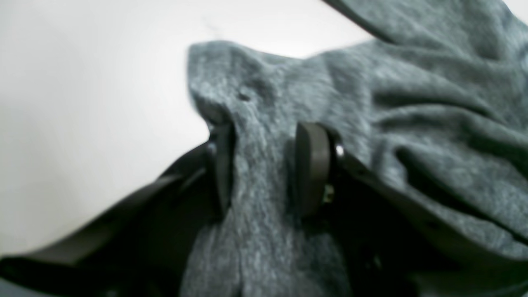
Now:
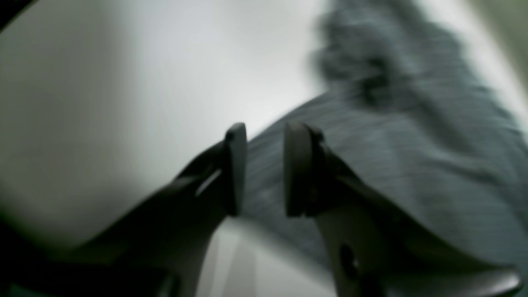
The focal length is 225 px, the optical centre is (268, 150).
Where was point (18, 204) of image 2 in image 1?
out of view
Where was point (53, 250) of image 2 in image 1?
out of view
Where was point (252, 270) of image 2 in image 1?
out of view
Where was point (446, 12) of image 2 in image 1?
out of view
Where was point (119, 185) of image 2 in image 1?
out of view
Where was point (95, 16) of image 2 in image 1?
out of view
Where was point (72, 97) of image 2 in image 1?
out of view
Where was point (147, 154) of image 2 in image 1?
out of view
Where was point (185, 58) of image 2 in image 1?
out of view
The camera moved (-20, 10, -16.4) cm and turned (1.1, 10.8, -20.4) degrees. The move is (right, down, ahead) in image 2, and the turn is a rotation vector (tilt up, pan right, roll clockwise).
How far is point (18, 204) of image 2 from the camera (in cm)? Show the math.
Match in image 1: out of view, so can't triangulate
Depth ≈ 12.5 cm
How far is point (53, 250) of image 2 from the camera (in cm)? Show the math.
Match in image 1: out of view, so can't triangulate
Depth ≈ 12.7 cm
